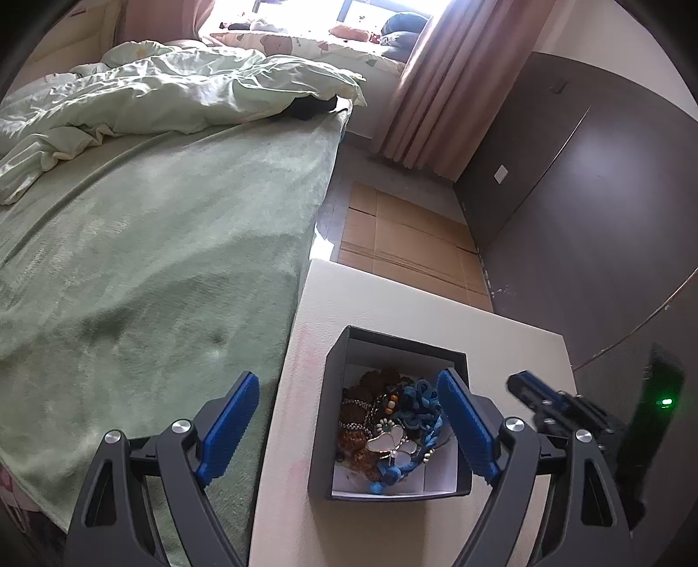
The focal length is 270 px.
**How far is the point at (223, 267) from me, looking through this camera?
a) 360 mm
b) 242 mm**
b

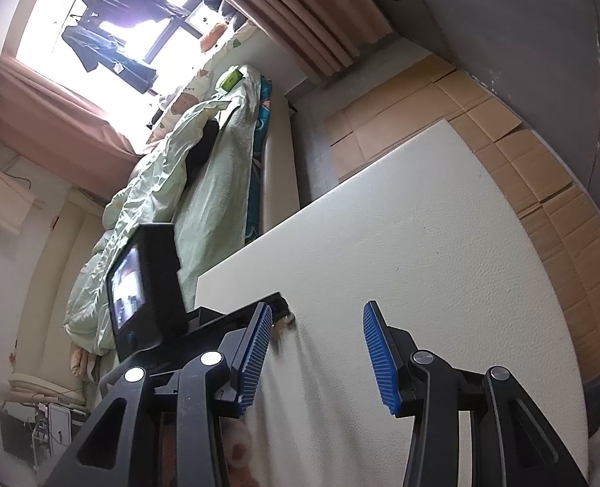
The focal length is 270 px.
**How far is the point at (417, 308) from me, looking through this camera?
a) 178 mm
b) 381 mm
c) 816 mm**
a

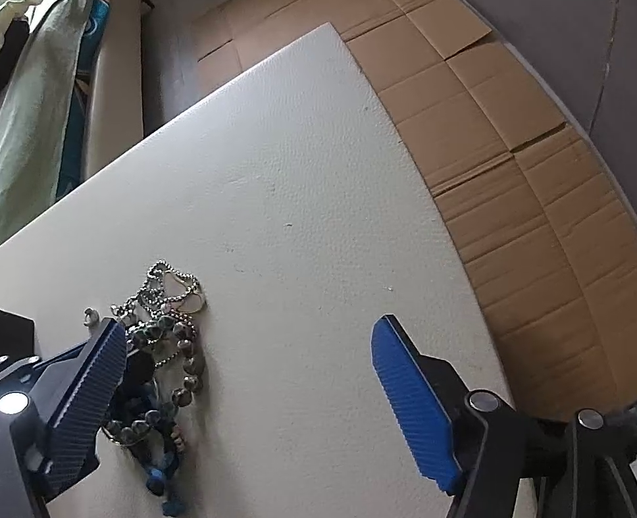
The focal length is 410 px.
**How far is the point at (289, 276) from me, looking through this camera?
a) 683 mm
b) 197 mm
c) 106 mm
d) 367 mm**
b

